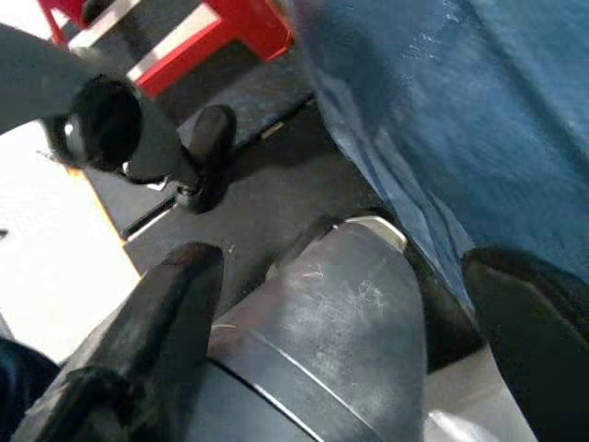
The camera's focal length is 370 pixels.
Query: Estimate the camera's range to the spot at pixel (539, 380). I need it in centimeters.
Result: Approximately 7.6 centimeters.
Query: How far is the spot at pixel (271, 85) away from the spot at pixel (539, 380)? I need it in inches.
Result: Approximately 24.4 inches.
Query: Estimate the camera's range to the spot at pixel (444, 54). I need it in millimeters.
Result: Approximately 147 millimeters.
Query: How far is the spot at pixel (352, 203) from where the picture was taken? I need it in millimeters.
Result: Approximately 622 millimeters.
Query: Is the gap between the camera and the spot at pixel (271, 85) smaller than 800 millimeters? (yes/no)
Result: Yes.
